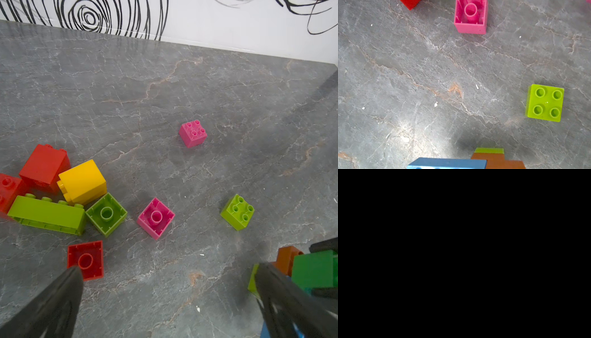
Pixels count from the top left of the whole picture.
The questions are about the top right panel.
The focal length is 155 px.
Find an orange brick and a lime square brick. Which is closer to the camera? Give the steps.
Orange brick: pixel (505, 165), depth ≈ 12.8 cm
Lime square brick: pixel (544, 102), depth ≈ 15.3 cm
Comparison: 12.8 < 15.3
Closer: orange brick
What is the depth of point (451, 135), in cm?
18.2
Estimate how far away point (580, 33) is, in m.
0.170
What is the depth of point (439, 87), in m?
0.184
